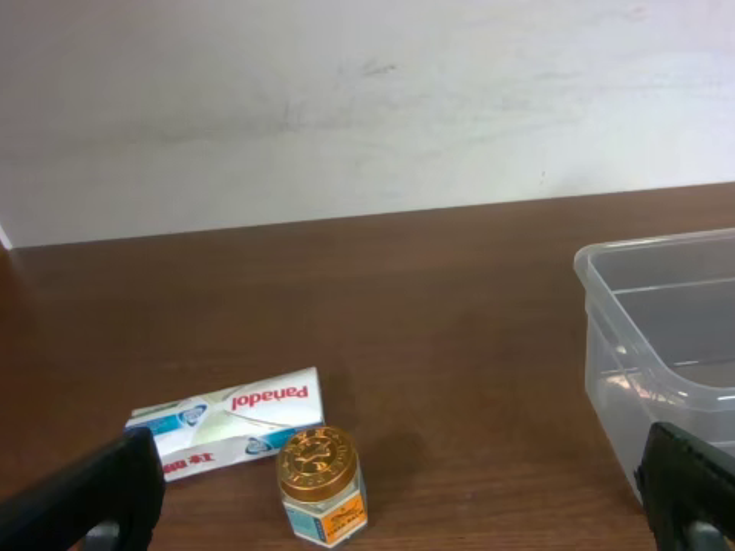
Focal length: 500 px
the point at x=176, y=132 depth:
0.606 m
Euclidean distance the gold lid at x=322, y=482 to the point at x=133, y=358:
0.268 m
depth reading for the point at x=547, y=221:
0.550 m
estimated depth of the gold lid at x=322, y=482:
0.235 m
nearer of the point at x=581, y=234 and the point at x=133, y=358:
the point at x=133, y=358
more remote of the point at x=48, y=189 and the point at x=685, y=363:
the point at x=48, y=189
